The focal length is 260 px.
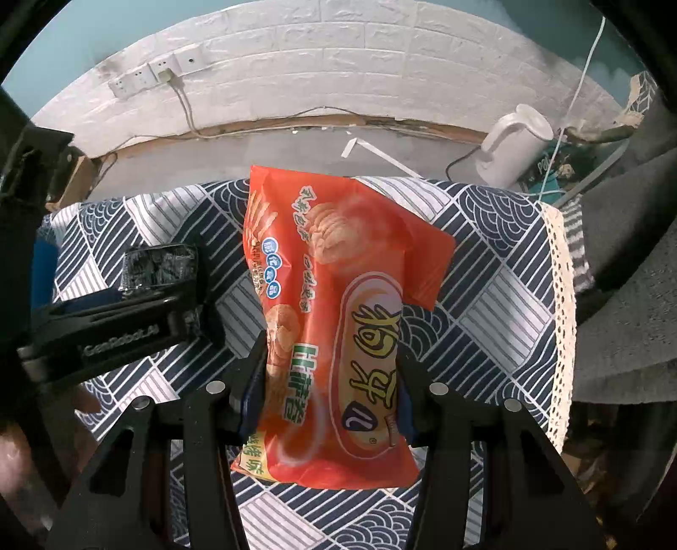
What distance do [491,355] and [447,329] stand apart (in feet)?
0.158

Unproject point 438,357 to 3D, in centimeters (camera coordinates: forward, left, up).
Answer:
(18.8, -8.9, -6.6)

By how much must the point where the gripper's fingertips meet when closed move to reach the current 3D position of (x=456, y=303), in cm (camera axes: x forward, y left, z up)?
(6.6, -10.5, 1.3)

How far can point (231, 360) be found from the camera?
7.68 inches

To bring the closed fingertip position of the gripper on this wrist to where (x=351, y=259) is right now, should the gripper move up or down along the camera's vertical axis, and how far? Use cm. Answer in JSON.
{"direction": "up", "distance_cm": 4.2}

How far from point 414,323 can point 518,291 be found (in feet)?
0.346

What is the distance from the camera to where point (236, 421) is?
6.8 centimetres

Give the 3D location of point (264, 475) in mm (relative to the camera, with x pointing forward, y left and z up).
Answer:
(86, 27, -87)

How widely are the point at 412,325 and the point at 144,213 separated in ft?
0.852

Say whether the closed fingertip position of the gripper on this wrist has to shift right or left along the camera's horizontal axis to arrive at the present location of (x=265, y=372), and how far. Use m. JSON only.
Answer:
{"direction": "left", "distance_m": 0.025}

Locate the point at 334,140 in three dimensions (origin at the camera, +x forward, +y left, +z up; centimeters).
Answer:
(67.5, -2.1, 38.0)

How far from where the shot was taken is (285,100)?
0.599m

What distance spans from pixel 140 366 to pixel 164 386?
0.032m

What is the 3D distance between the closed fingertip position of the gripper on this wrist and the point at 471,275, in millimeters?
144

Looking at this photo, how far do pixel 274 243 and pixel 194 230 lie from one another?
0.463 feet

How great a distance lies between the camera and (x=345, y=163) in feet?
2.162

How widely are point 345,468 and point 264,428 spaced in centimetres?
3.6

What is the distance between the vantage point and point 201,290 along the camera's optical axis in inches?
7.05

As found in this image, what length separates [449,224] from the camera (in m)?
0.200

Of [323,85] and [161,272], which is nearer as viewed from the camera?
[161,272]

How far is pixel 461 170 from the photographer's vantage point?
0.649m

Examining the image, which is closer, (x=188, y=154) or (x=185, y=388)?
(x=185, y=388)

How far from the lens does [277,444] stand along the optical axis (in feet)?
0.283

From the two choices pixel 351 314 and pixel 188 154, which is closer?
pixel 351 314

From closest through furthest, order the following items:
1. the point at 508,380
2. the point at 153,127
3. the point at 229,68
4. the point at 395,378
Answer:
the point at 395,378 < the point at 508,380 < the point at 229,68 < the point at 153,127

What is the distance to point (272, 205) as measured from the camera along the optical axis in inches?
4.04

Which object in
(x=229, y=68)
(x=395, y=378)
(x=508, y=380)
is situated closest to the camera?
(x=395, y=378)
